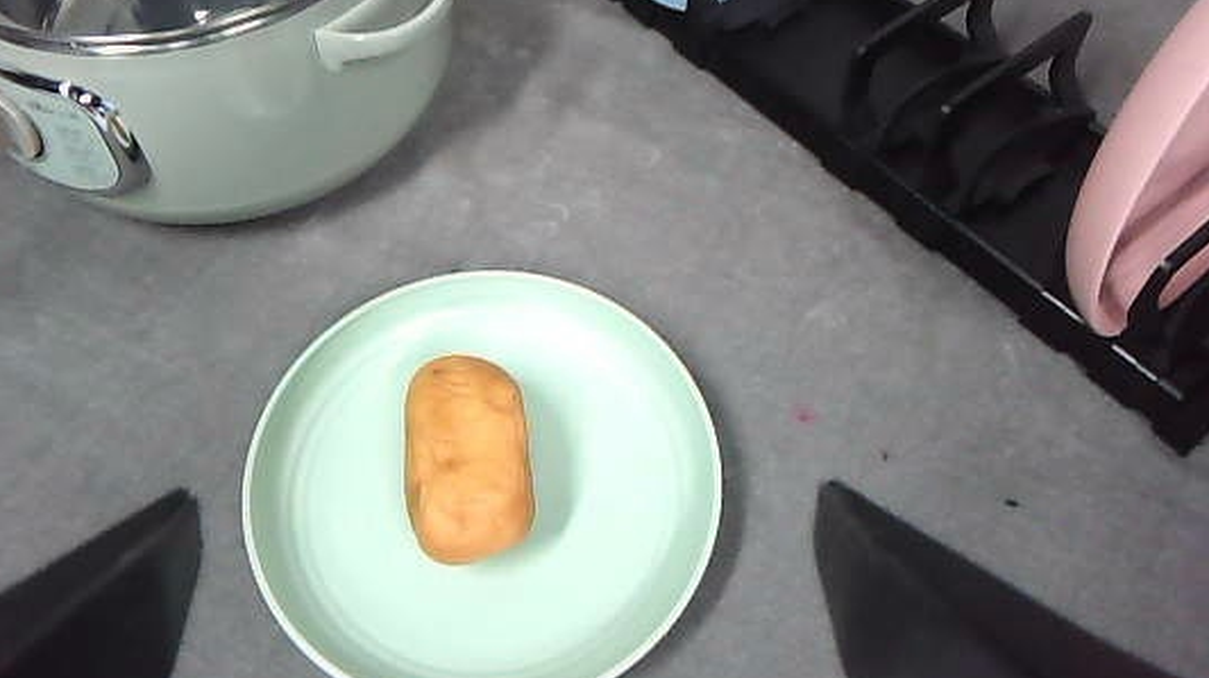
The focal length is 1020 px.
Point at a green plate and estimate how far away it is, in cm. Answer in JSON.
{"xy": [511, 633], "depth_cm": 40.9}
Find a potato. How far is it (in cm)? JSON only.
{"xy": [470, 475], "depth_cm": 39.8}
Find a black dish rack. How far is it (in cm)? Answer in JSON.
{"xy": [1010, 150], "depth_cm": 51.5}
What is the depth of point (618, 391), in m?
0.467
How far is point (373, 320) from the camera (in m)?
0.481
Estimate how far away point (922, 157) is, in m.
0.521
